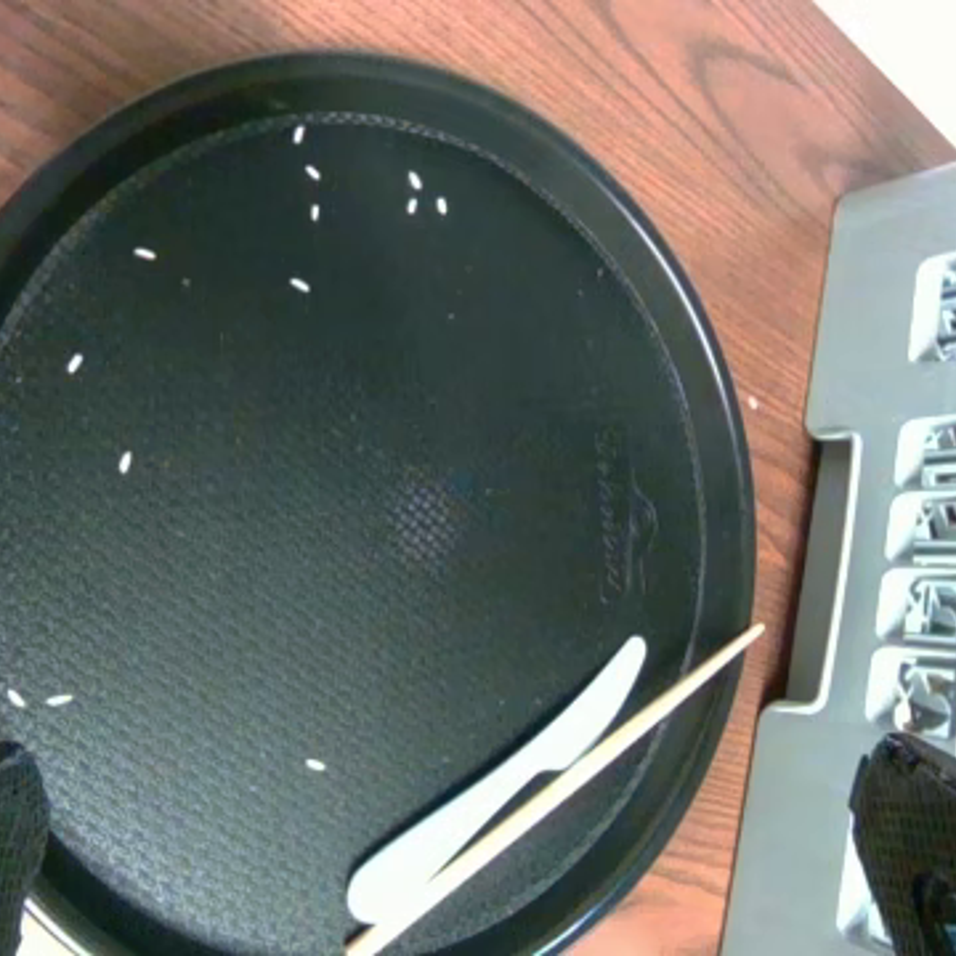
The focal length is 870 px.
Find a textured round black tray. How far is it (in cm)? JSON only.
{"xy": [319, 468], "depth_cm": 32.1}
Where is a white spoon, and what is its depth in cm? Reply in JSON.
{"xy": [420, 851], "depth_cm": 32.7}
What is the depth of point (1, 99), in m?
0.27
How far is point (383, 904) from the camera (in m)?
0.32
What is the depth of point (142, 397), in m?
0.29
